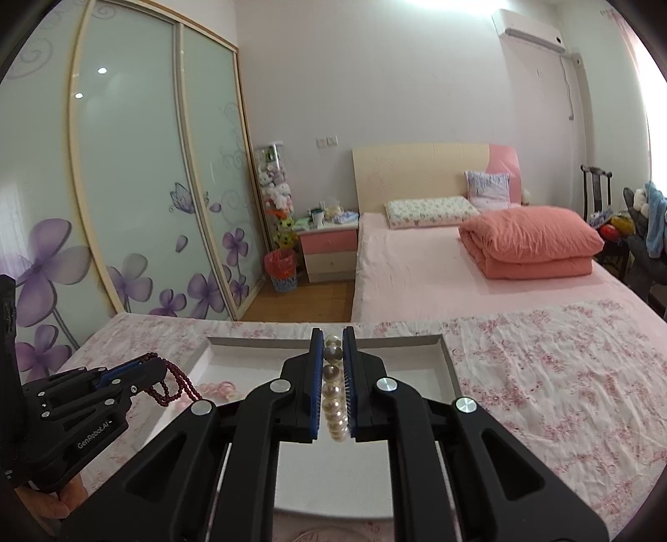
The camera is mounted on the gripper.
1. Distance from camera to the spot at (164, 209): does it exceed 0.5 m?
yes
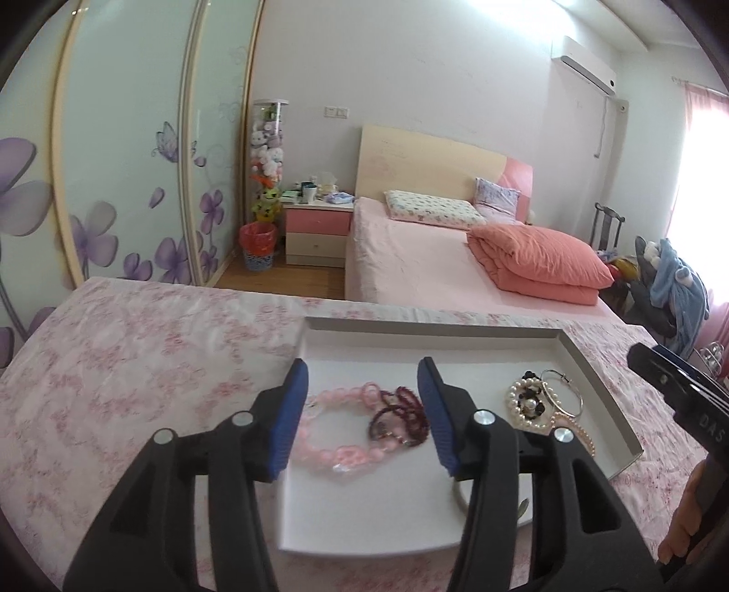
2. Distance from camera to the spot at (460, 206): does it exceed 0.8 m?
yes
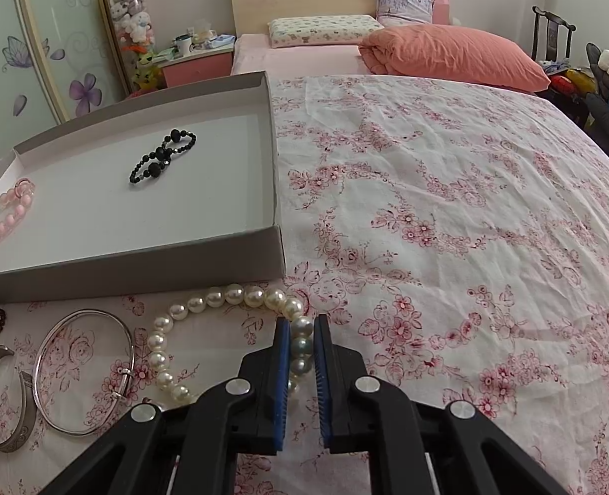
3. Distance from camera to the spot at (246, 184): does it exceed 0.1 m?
yes
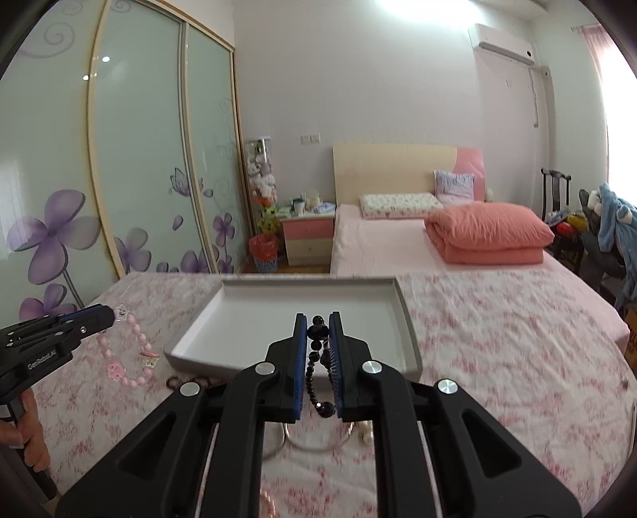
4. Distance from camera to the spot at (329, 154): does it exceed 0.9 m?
yes
